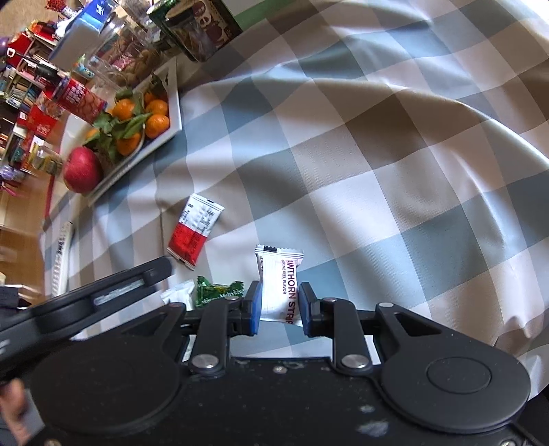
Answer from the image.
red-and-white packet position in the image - (194, 231)
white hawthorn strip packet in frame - Yep.
